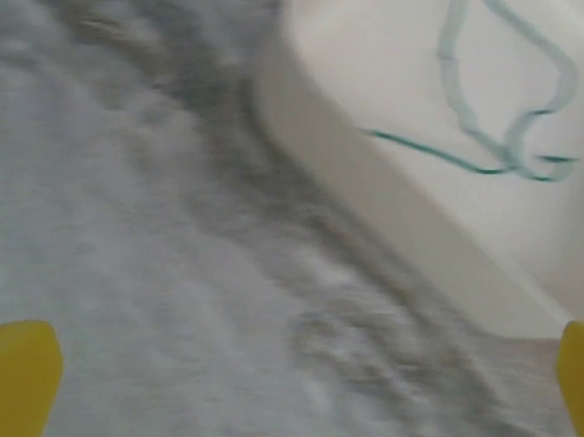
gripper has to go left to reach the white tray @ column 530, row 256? no
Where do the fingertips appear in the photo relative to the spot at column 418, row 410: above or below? above
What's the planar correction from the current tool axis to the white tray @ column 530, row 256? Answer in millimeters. right 153 / down 132
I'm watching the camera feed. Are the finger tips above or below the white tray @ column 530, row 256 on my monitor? below
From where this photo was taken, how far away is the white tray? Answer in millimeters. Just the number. 339
